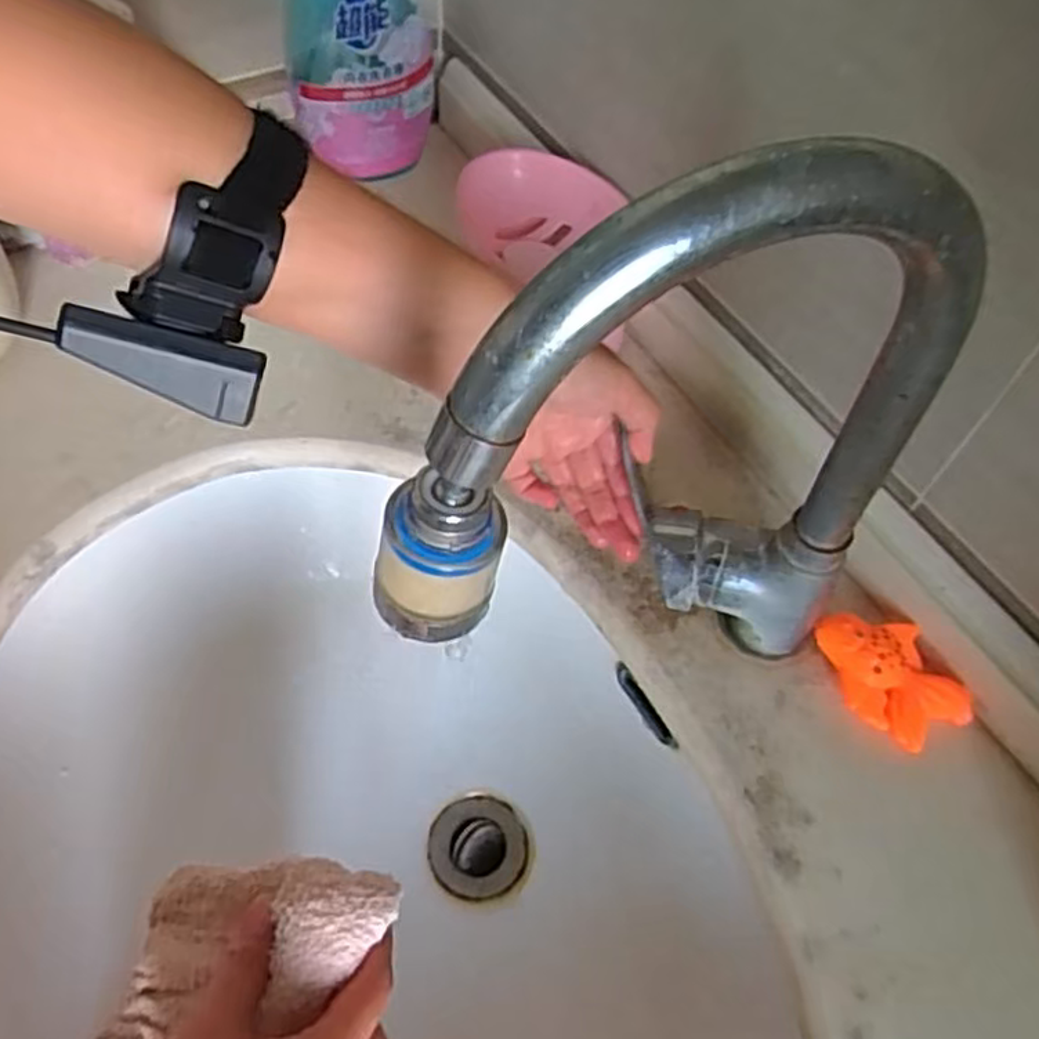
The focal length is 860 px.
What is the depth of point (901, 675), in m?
0.416
